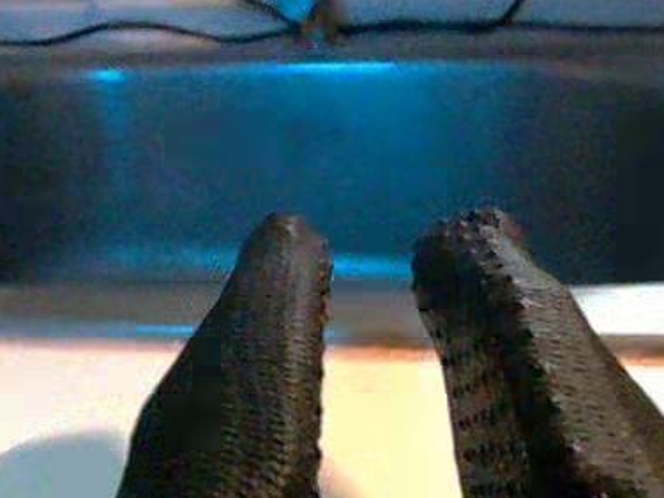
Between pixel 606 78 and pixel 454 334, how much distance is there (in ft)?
1.30

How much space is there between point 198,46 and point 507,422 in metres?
0.53

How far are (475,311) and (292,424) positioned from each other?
2.7 centimetres

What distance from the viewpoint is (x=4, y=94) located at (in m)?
0.48

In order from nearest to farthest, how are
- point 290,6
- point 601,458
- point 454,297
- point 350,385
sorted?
point 601,458, point 454,297, point 350,385, point 290,6

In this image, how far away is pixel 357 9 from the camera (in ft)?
1.84

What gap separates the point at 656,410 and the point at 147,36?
0.58 m

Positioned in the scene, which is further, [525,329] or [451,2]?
[451,2]

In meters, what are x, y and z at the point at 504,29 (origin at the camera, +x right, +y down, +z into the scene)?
(0.134, -0.173, 0.543)

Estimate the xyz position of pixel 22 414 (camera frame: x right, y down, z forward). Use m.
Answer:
(-0.057, 0.030, 0.133)

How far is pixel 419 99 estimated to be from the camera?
0.49m

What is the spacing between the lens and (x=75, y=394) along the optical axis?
13.7 cm

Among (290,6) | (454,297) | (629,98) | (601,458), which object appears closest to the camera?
(601,458)

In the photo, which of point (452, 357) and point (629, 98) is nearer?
point (452, 357)

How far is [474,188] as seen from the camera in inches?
19.48

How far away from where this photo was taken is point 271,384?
0.223 feet

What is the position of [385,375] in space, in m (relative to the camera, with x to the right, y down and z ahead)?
(0.010, 0.023, 0.135)

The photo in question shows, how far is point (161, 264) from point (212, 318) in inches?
18.92

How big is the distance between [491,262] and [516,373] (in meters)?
0.02

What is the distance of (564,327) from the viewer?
0.07m

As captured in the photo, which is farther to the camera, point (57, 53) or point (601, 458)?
point (57, 53)

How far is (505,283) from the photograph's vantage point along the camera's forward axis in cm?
7.9

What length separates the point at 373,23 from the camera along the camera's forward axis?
1.845 ft
